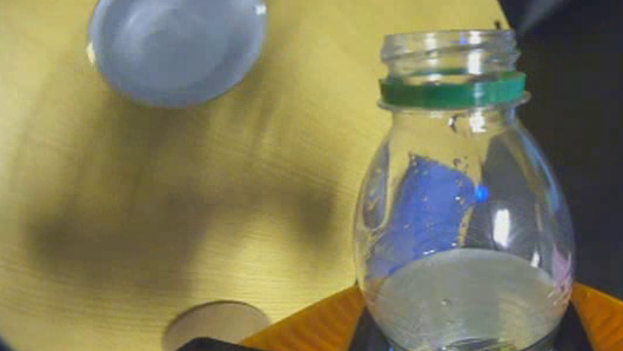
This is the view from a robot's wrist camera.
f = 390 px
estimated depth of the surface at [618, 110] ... 325 millimetres
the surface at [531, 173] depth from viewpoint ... 76 millimetres
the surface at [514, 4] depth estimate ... 429 millimetres
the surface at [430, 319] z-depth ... 89 millimetres
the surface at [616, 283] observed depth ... 287 millimetres
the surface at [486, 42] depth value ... 70 millimetres
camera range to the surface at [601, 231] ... 318 millimetres
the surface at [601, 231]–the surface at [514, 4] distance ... 382 millimetres
